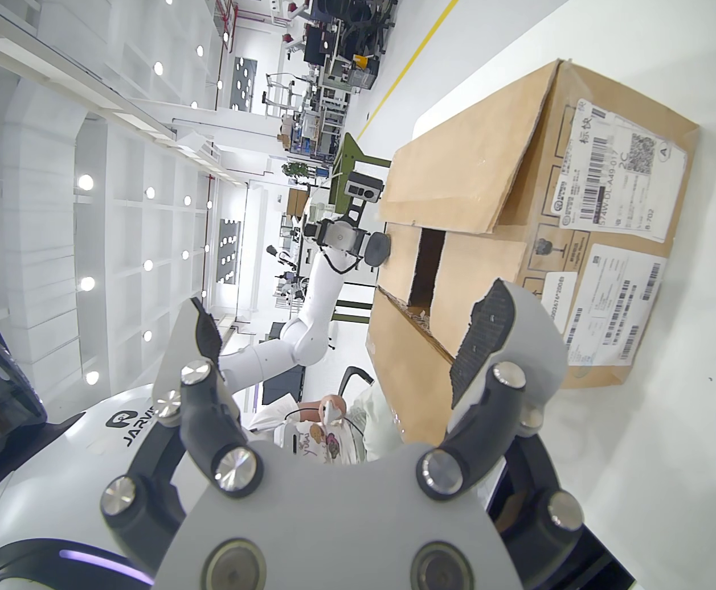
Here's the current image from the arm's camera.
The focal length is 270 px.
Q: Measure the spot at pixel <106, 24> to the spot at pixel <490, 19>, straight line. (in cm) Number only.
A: 526.1
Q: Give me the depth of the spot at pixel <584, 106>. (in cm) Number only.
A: 17.1
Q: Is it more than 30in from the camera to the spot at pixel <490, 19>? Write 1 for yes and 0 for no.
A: 1
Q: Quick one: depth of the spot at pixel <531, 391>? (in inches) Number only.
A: 3.0
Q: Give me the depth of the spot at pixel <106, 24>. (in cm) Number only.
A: 318.0
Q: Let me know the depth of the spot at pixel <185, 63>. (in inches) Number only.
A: 196.5
